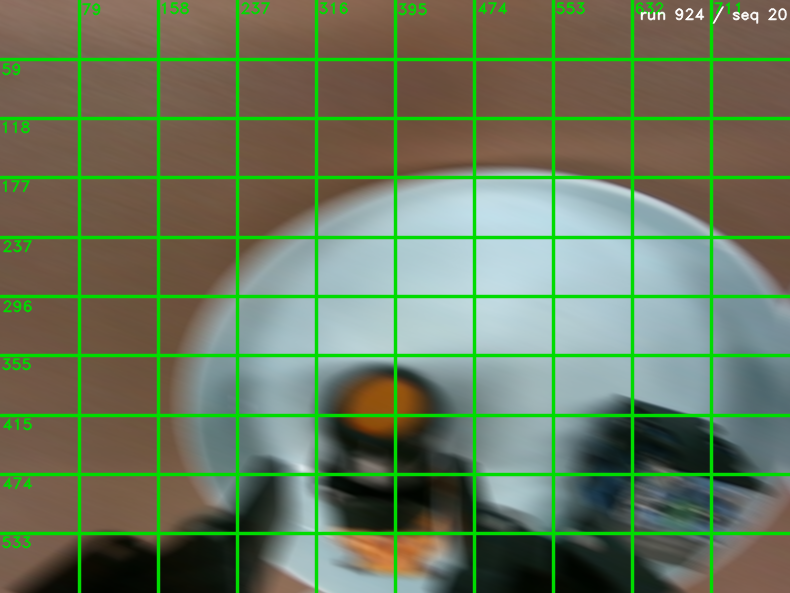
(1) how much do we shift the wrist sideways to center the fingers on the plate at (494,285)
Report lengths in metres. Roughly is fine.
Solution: 0.04 m to the right.
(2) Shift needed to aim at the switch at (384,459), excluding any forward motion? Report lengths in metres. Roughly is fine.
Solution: 0.01 m to the right, 0.02 m up.
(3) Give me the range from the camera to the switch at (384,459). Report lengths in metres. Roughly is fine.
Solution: 0.13 m.
